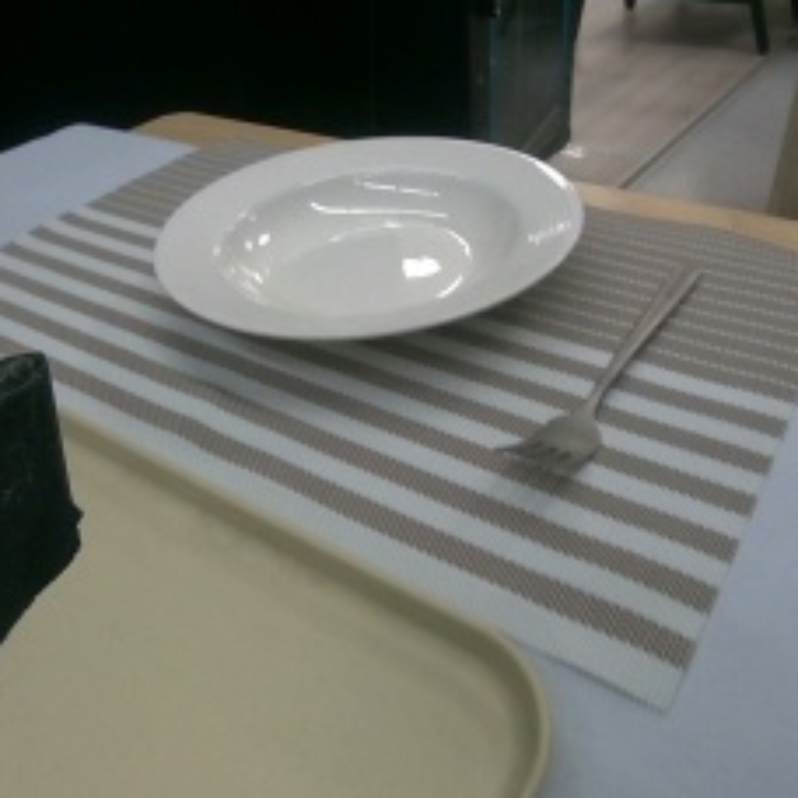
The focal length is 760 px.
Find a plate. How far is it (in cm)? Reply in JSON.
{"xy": [365, 239], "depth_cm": 42.0}
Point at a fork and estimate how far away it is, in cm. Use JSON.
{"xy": [561, 446], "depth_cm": 29.1}
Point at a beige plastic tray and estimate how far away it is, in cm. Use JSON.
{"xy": [225, 677], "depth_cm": 22.5}
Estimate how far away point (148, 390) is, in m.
0.34
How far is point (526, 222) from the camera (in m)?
0.38
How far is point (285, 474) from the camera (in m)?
0.29
